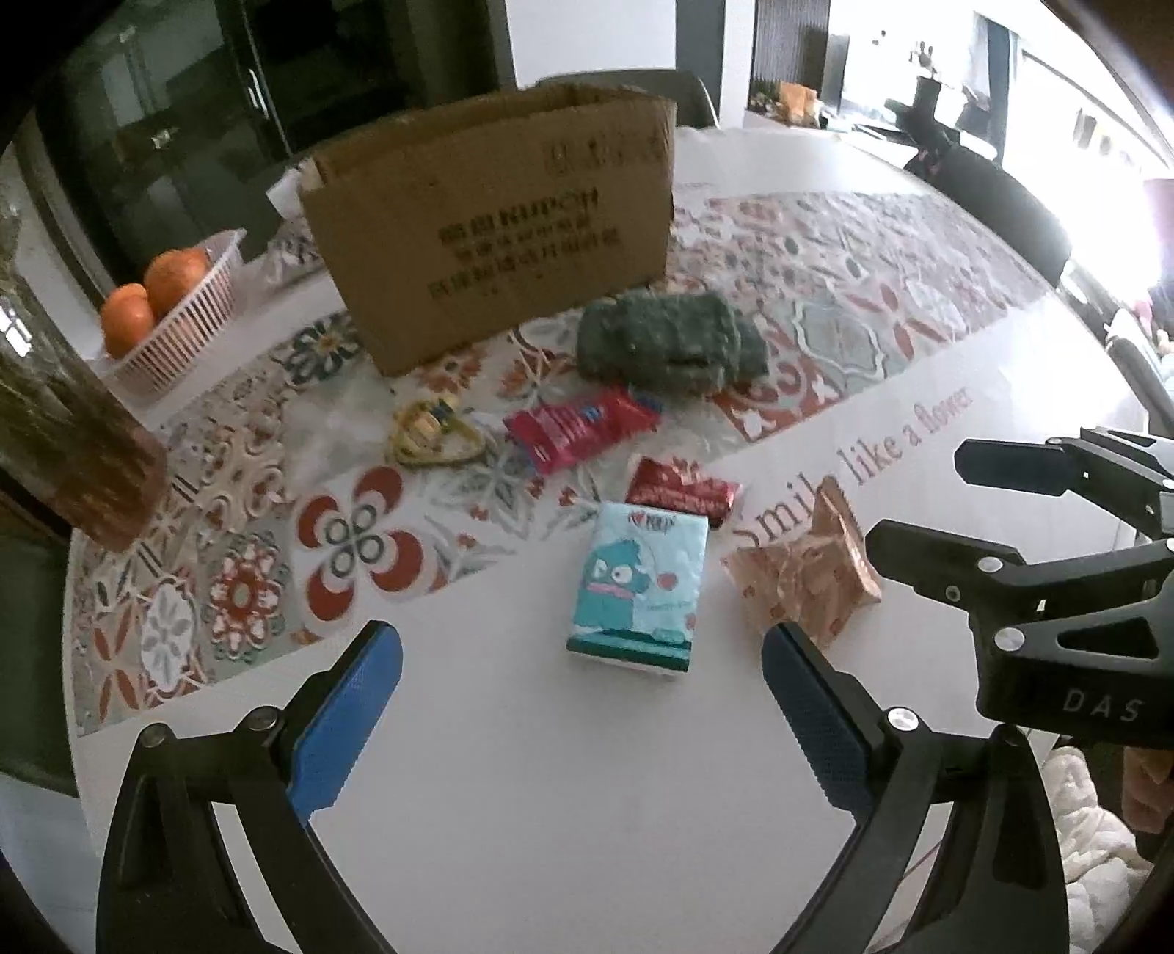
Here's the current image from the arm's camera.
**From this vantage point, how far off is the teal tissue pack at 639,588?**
Around 18.7 centimetres.

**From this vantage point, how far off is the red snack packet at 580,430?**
Around 23.0 centimetres.

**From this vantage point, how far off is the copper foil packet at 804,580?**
Around 18.2 centimetres.

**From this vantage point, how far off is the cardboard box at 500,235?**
Around 23.6 centimetres.

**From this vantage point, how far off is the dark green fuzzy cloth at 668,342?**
Around 25.3 centimetres.

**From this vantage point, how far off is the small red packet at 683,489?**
Around 21.9 centimetres.

